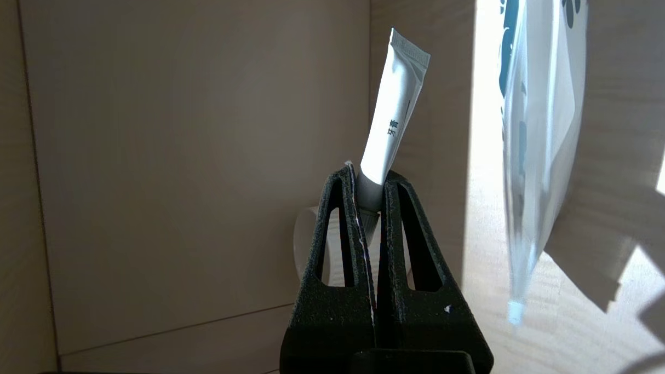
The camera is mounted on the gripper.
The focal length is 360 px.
* **real distance pixel <19, 269> to pixel <17, 361>:** 2.6 in
* **pixel <19, 269>-pixel <215, 109> closer to camera:** pixel <19, 269>
* **pixel <242, 281> distance to camera:** 15.6 in
* **distance from pixel <322, 21> to pixel <242, 281>:** 11.9 in
* **pixel <322, 21> depth value:** 15.7 in
* **pixel <499, 254> distance from viewpoint:** 10.9 in
